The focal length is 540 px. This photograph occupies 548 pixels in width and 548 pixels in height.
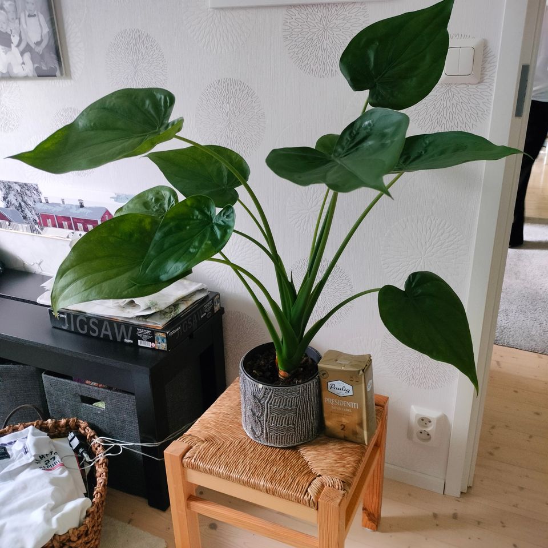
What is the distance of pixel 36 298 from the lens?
1.66m

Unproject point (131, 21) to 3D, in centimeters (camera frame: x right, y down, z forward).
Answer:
(-37, -65, 139)

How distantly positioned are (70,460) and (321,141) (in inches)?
40.5

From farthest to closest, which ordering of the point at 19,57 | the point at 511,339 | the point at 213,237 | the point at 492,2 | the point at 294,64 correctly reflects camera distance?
the point at 511,339 > the point at 19,57 > the point at 294,64 > the point at 492,2 > the point at 213,237

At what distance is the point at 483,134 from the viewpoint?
1133mm

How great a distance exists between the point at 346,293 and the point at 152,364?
0.52 meters

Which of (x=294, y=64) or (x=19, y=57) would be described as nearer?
(x=294, y=64)

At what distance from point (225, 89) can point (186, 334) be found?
25.0 inches

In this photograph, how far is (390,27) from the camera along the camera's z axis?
851 millimetres

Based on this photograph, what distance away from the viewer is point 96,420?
146cm

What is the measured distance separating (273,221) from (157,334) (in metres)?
0.42

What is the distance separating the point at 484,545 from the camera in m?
1.33

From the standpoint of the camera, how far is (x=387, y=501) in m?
1.47

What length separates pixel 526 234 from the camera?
11.6 feet

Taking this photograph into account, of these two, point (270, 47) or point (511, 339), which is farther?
point (511, 339)

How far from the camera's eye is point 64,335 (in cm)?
146

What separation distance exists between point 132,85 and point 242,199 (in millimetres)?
435

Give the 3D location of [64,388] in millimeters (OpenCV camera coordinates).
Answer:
(-570, 312, 1464)

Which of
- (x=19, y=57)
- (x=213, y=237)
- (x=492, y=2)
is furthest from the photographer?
(x=19, y=57)

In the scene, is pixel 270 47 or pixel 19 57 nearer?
pixel 270 47

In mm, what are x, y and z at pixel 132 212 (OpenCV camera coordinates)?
(-284, -125, 1082)

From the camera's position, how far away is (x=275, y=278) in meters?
1.46

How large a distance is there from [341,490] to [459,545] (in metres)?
0.54
